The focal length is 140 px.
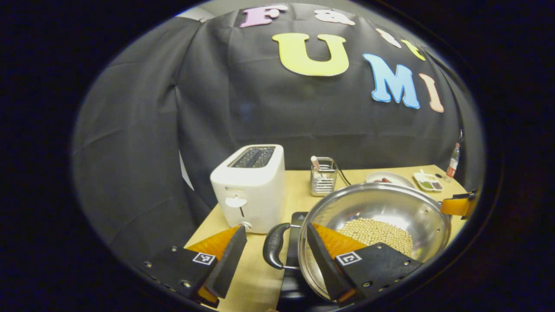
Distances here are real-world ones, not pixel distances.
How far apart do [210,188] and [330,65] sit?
3.062 feet

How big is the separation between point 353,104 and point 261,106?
0.392 meters

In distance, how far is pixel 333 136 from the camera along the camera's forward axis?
558mm

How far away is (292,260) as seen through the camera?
17.6cm

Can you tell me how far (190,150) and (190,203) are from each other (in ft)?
1.113

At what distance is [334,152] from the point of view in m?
0.590

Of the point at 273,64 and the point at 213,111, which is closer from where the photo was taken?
the point at 273,64

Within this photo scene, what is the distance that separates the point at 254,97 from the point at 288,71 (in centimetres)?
19.1

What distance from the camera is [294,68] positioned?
0.449m

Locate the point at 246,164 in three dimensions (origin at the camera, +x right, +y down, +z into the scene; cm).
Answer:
(-7.1, 1.3, 30.6)

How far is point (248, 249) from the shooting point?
0.244 meters

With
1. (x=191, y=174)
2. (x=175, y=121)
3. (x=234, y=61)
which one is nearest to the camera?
(x=234, y=61)

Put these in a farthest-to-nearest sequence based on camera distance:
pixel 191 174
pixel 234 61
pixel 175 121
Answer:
pixel 191 174 → pixel 175 121 → pixel 234 61

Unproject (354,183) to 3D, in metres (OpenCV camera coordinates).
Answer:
(0.315, 0.110, 0.499)

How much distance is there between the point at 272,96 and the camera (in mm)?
507

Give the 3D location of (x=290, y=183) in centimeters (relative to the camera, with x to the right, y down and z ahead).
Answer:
(5.2, 10.7, 53.4)

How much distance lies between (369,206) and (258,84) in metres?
0.593

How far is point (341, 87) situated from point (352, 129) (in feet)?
0.708

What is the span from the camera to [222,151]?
24.27 inches

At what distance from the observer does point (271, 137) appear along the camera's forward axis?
22.76 inches

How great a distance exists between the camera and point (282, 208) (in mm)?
346

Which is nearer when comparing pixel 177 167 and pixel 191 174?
pixel 177 167
